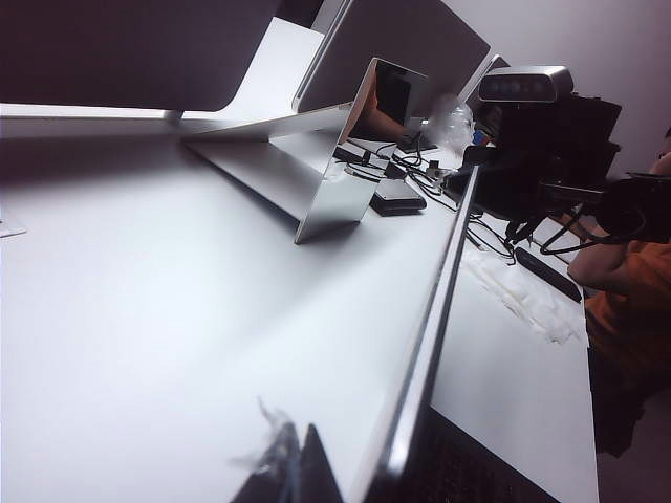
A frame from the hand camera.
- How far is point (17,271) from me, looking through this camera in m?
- It's 0.347 metres away.
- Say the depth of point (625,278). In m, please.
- The camera is 1.102 metres from point (625,278).
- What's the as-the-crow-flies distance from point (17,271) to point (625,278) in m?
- About 1.163 metres apart.
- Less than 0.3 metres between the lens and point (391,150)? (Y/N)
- N
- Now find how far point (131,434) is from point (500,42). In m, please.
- I'd say 2.340 metres.
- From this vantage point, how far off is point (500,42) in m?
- Looks like 2.194 metres.
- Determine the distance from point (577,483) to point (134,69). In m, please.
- Estimated: 0.674 metres.
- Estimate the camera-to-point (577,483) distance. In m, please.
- 0.504 metres.
